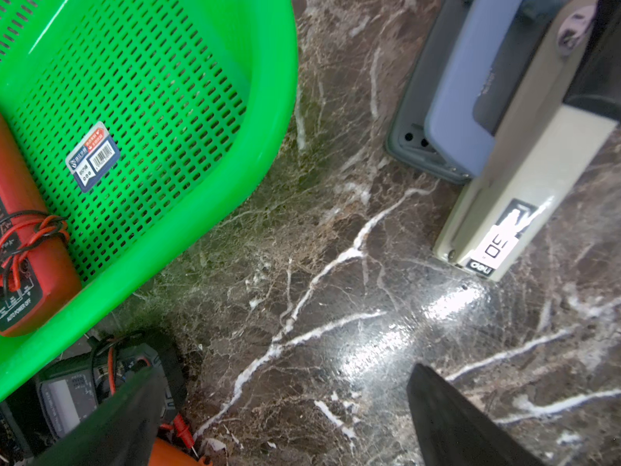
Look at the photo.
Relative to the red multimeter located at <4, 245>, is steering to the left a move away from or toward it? toward
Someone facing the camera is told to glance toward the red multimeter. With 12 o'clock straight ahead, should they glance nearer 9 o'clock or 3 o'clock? 3 o'clock
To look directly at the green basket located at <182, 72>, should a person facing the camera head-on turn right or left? right
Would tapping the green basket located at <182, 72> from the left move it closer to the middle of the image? yes
